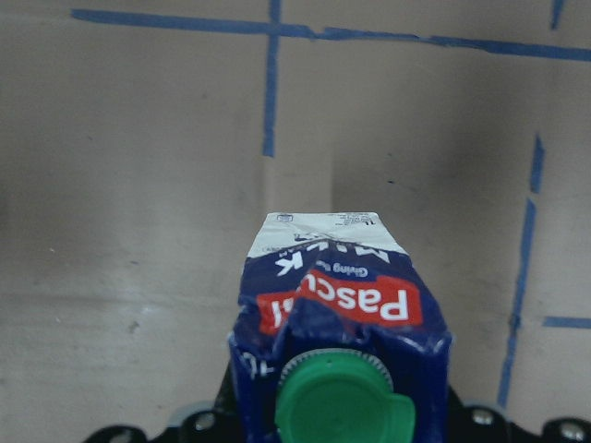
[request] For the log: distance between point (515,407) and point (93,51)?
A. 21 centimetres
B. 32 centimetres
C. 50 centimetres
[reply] C. 50 centimetres
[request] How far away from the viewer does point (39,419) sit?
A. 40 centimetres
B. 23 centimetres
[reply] A. 40 centimetres
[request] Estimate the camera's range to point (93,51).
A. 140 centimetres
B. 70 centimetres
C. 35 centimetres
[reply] C. 35 centimetres
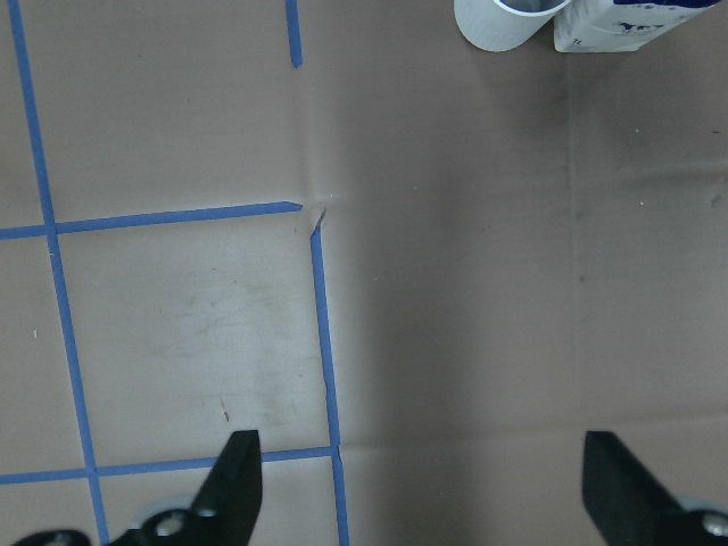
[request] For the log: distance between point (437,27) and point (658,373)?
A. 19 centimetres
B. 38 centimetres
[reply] B. 38 centimetres
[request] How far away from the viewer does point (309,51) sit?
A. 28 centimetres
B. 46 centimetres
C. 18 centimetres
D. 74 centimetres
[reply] B. 46 centimetres
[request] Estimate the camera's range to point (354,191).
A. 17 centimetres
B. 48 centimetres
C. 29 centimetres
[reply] B. 48 centimetres
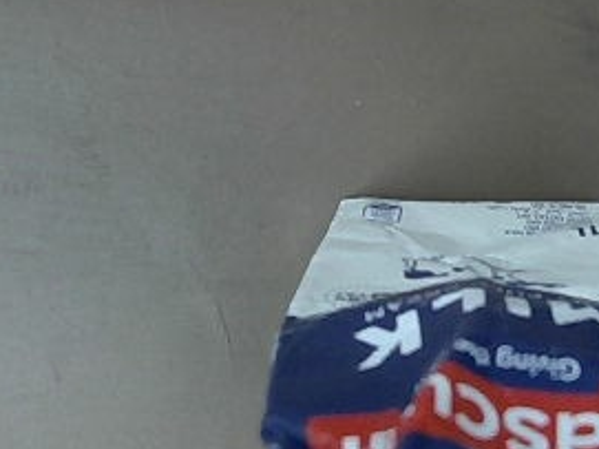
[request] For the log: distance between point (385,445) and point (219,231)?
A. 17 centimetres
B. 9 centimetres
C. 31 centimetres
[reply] A. 17 centimetres
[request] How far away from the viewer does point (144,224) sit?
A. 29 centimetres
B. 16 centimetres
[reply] A. 29 centimetres
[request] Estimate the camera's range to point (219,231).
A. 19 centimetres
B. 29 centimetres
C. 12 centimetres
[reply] B. 29 centimetres
